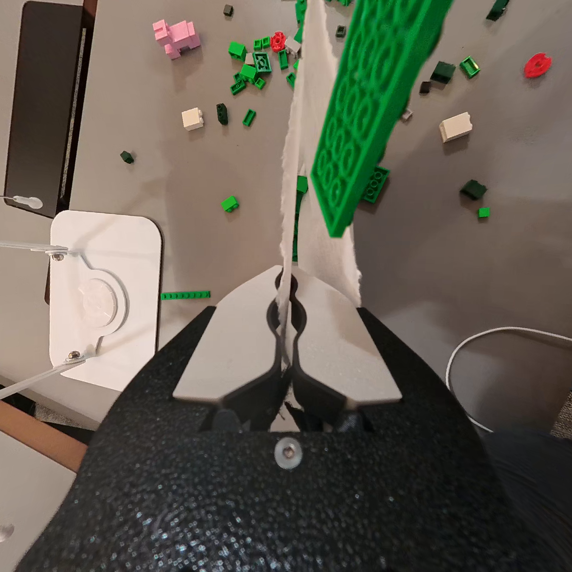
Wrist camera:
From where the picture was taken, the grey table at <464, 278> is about 22.4 cm away.
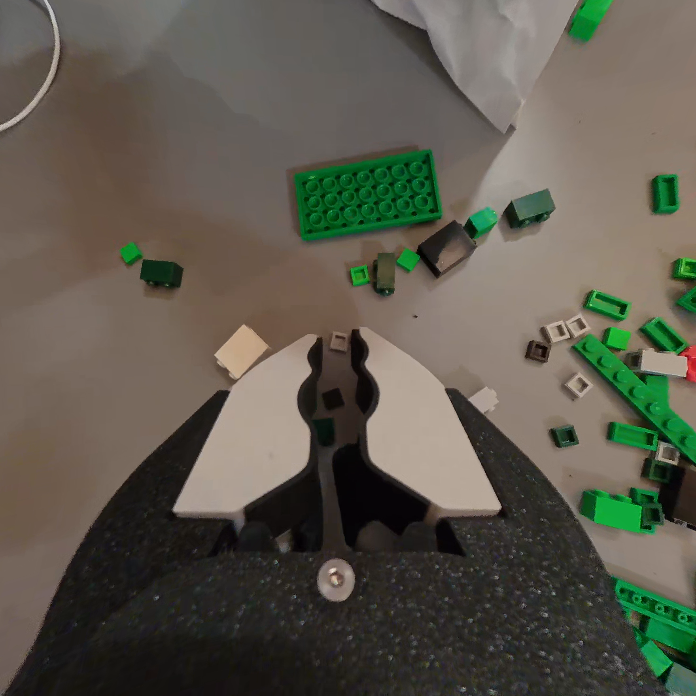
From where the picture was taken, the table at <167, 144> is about 16.7 cm away.
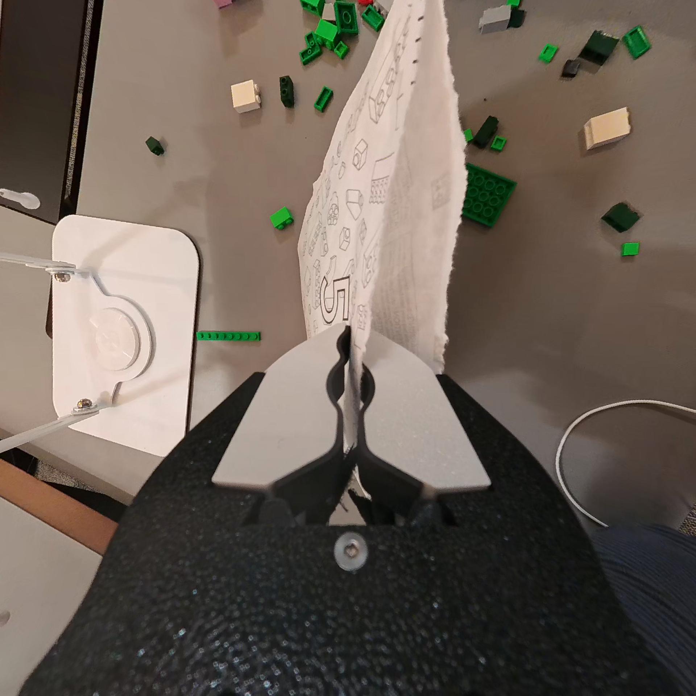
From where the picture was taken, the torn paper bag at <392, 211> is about 10.7 cm away.
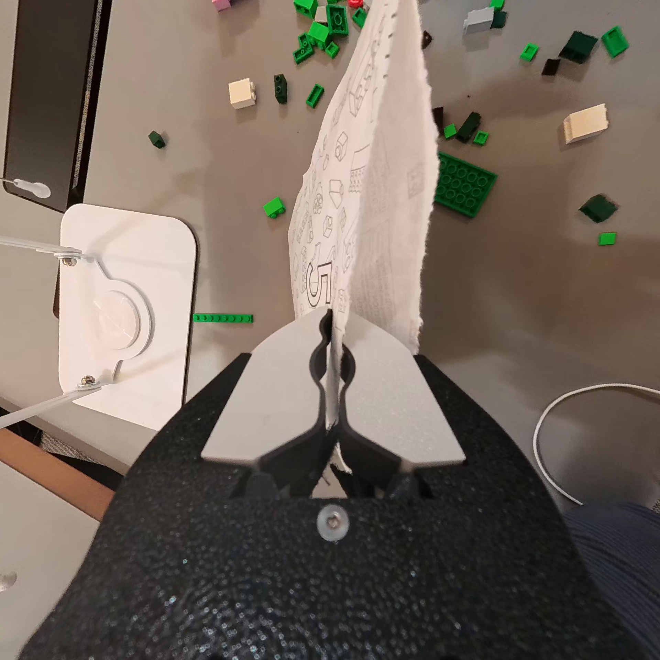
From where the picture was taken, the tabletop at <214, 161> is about 25.7 cm away.
